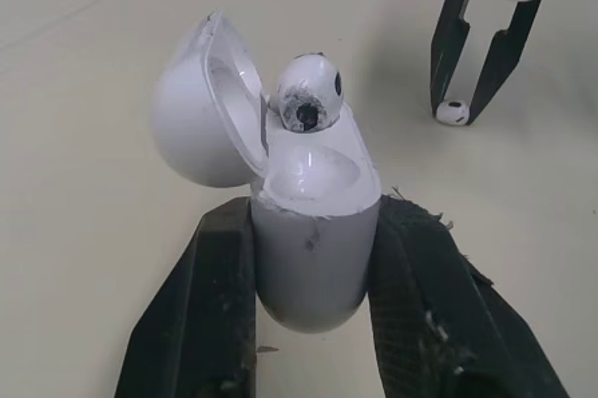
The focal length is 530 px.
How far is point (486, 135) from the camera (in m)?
0.286
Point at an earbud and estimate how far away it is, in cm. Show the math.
Location: (309, 96)
Edge pixels: (309, 55), (309, 131)
Size in pixels = 131 - 55 = 76 px
Real size ~ 1.3 cm
Depth = focal length * real size / size in pixels = 530 * 1.3 / 76 = 9.1 cm
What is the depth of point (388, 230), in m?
0.077
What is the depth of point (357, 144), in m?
0.087
